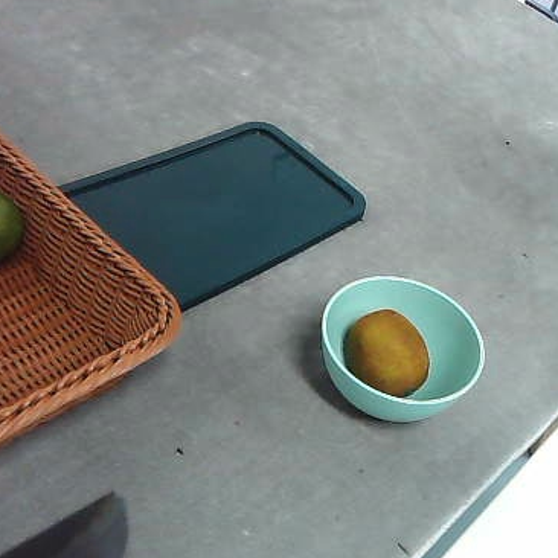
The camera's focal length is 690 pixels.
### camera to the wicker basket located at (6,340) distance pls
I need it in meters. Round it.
0.47m

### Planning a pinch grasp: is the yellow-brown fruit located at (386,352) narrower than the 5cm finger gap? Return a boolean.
false

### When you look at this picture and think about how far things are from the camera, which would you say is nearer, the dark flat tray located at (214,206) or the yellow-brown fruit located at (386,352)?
the yellow-brown fruit

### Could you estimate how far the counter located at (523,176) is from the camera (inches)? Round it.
31in

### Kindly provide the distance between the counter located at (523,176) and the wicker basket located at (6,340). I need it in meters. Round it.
0.55m

